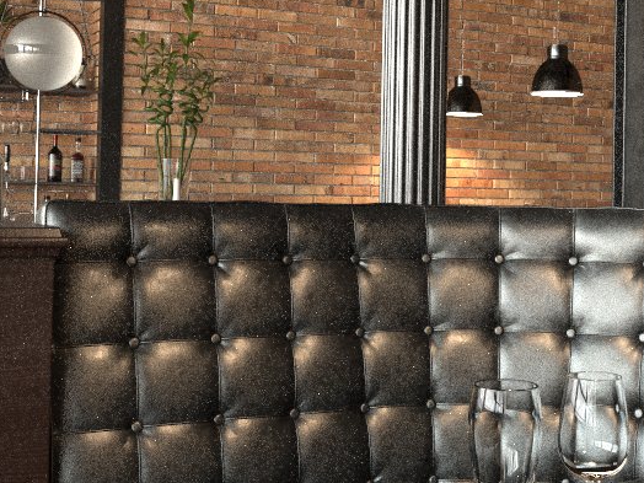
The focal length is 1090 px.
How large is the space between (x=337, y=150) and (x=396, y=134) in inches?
168

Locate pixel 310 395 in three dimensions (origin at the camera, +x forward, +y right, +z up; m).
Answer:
(2.51, -0.02, -0.35)

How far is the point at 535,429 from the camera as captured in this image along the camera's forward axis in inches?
59.2

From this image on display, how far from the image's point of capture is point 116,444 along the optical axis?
2323 mm

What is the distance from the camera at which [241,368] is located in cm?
245

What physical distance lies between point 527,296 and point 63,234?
3.54ft

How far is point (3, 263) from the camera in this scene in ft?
7.14

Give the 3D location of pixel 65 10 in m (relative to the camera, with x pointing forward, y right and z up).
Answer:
(7.10, -1.64, 1.49)

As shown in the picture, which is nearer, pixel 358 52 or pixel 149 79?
pixel 149 79

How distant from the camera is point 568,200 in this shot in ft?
27.1

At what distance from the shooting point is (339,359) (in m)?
2.54

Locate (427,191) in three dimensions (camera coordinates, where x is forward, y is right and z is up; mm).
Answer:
(3181, 308, 147)

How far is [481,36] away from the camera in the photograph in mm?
7875

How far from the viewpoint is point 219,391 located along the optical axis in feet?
7.97

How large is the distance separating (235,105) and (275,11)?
69 cm

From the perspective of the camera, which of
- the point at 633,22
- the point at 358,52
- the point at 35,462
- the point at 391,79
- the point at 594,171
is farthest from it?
the point at 594,171

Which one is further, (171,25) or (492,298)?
(171,25)

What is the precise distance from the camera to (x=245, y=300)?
2475mm

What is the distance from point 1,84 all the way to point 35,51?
1890 millimetres

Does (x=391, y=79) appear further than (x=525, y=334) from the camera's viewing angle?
Yes

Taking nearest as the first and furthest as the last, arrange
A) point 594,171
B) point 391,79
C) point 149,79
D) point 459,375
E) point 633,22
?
point 459,375 → point 391,79 → point 633,22 → point 149,79 → point 594,171

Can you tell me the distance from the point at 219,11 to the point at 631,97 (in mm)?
4074

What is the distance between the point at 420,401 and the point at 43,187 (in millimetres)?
4976
